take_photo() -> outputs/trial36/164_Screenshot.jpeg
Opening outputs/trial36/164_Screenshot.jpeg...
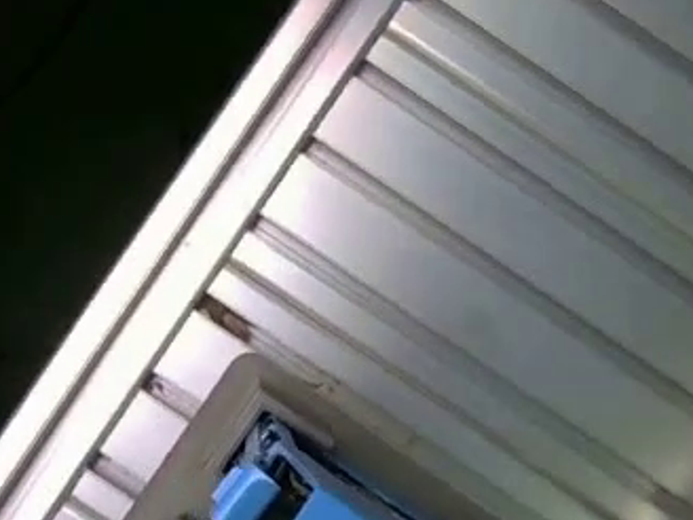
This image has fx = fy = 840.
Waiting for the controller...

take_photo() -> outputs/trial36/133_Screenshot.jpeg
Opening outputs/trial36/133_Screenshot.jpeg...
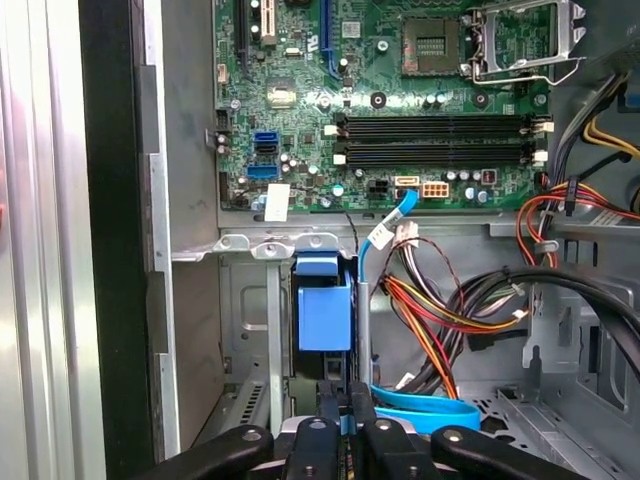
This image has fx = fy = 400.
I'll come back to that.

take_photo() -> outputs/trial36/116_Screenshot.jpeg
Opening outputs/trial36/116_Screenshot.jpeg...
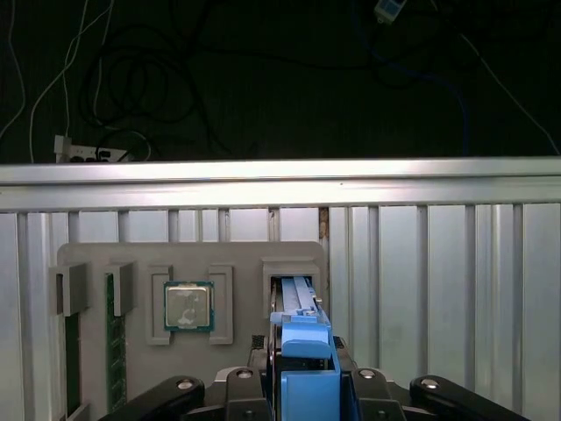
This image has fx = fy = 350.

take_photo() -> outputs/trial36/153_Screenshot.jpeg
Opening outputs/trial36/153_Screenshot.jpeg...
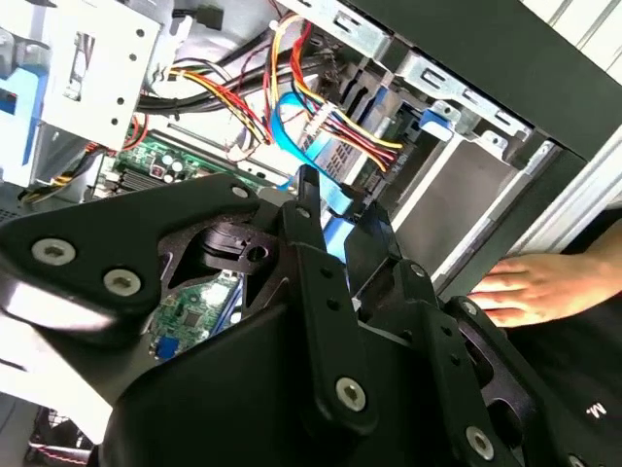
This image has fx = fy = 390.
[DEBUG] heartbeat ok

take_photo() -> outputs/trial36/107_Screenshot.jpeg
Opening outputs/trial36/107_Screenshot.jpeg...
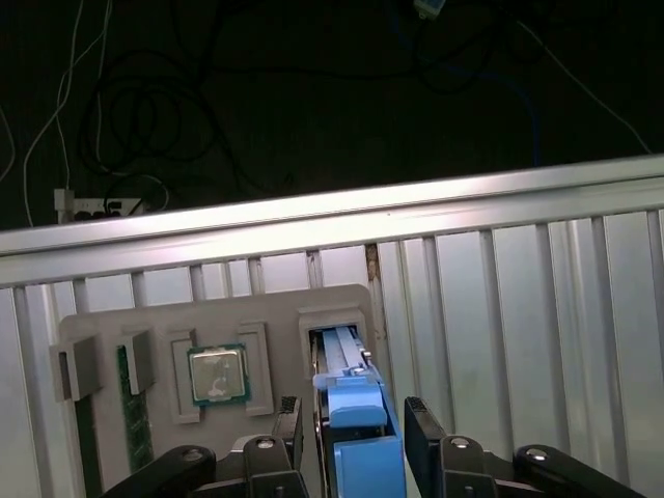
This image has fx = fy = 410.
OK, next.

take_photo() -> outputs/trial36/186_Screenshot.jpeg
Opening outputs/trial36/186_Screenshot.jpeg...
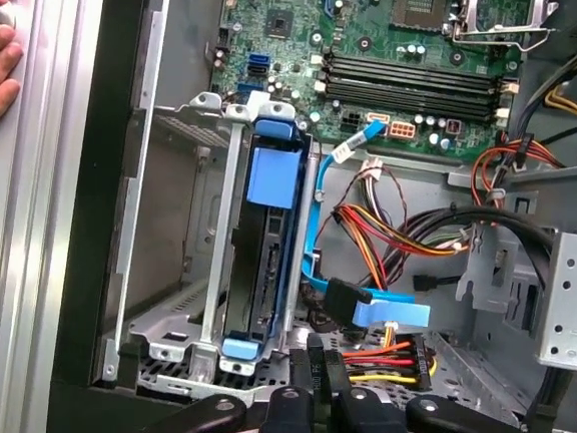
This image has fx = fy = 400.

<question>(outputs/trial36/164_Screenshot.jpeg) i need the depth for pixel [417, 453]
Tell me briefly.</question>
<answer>Estimated at 0.35m.</answer>
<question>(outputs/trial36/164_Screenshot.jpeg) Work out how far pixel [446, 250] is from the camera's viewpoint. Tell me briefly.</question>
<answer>Maybe 0.36m.</answer>
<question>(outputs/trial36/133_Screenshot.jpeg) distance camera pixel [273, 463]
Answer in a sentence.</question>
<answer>That's 0.10m.</answer>
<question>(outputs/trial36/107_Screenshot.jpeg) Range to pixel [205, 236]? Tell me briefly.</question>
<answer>Estimated at 0.28m.</answer>
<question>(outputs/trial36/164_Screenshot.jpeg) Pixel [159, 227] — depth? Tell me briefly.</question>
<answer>Maybe 0.35m.</answer>
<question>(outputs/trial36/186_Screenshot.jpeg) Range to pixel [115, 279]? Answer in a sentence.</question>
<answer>I'd estimate 0.18m.</answer>
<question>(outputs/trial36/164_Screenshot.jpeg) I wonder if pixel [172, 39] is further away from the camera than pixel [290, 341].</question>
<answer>yes</answer>
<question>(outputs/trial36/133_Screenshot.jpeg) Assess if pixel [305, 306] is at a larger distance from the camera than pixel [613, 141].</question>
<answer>no</answer>
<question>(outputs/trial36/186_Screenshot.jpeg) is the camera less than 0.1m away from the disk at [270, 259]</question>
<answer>no</answer>
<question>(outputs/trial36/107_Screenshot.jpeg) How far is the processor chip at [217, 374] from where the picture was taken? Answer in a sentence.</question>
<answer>The processor chip at [217, 374] sits about 0.26m away.</answer>
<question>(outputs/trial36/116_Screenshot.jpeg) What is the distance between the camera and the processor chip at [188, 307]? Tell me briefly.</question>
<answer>0.26m.</answer>
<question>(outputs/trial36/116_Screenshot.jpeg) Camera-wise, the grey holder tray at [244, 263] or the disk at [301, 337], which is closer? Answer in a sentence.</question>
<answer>The disk sits closer.</answer>
